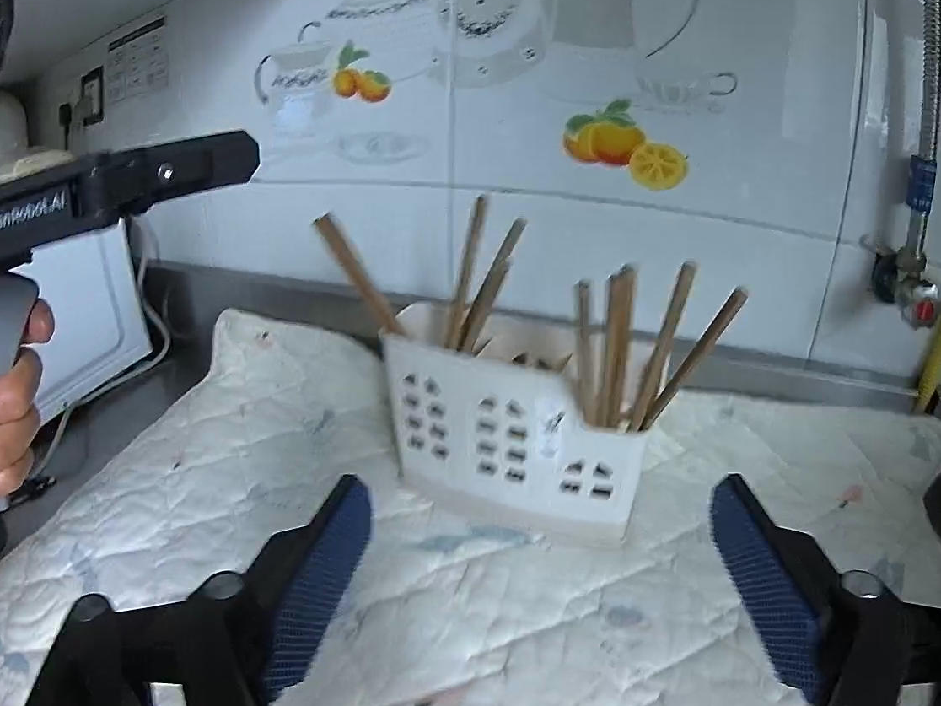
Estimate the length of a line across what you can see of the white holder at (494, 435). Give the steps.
Actual span ~ 15.5 cm
Edge pixels: (488, 519), (527, 320)
Apparent span = sqrt((527 - 488)**2 + (519 - 320)**2) = 203 px
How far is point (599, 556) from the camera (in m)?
0.358
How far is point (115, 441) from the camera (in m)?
0.426
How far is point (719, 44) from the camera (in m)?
0.325
